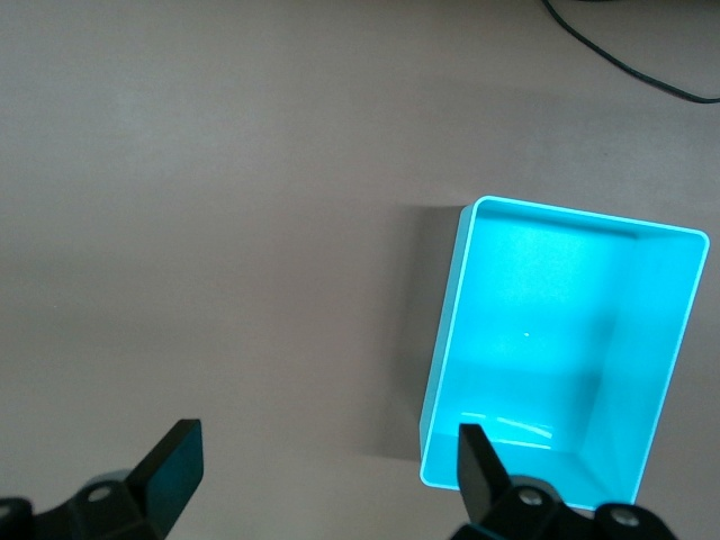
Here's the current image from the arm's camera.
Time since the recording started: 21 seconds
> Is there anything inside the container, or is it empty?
The container looks empty.
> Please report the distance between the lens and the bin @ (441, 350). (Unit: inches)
17.8
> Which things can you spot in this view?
I can see a bright blue bin, a black cable and two black gripper fingers over a plain grey surface.
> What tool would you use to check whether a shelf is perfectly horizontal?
A spirit level
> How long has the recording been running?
The recording has been running for 21 seconds.
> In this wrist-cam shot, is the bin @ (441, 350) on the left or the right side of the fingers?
right
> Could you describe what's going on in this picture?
A robot's black gripper fingers reach in from the bottom edge above a grey surface, where a bright blue rectangular bin sits on the right and a dark cable curves across the top right corner.
